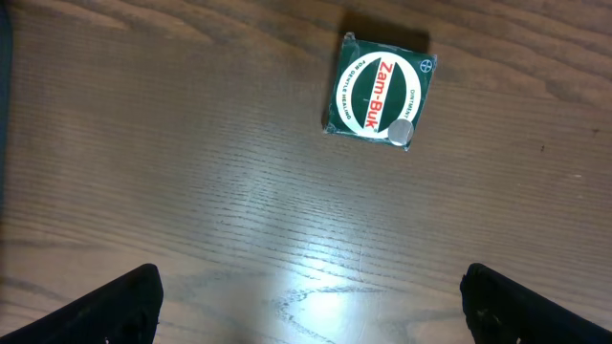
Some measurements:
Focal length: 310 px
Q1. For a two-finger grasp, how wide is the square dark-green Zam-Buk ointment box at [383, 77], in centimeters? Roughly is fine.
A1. around 6 centimeters

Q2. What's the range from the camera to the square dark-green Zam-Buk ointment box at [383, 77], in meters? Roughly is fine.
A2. around 0.20 meters

